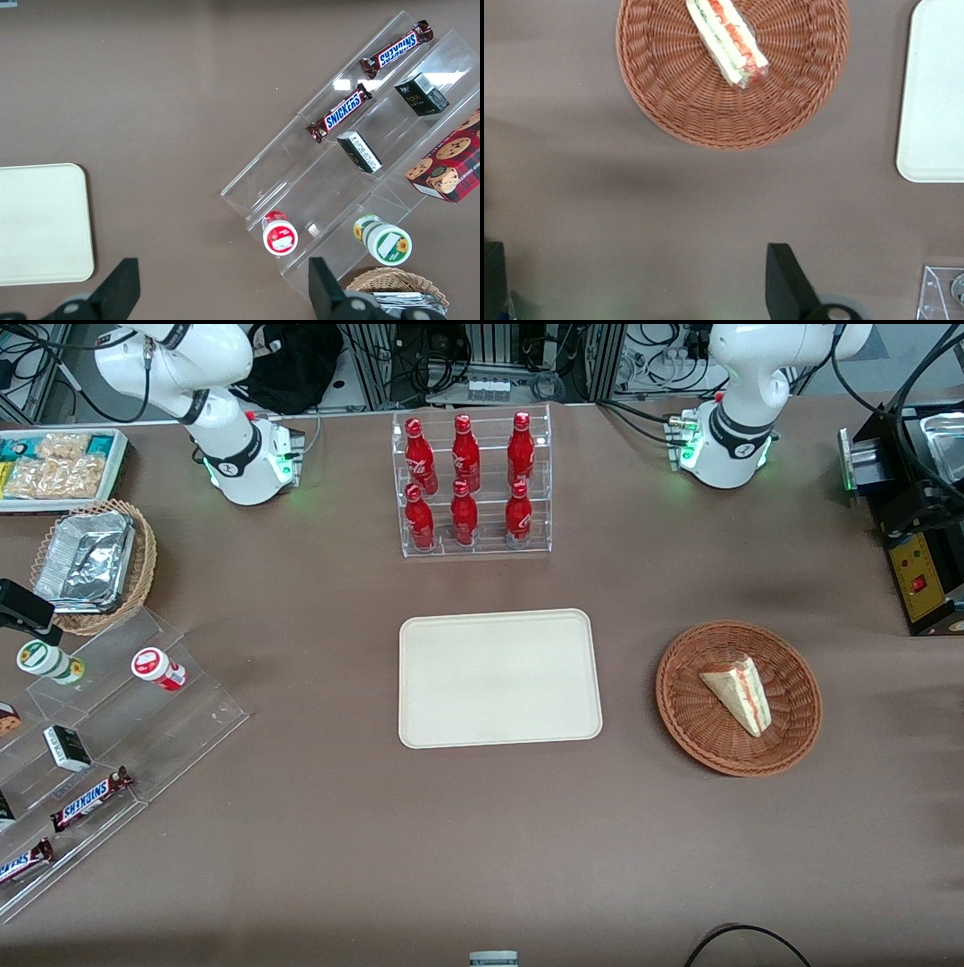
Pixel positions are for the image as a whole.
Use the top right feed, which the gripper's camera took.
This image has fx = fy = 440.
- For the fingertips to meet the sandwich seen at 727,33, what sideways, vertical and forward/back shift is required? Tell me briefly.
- Move 7.8cm to the right, 7.8cm up and 37.5cm forward.
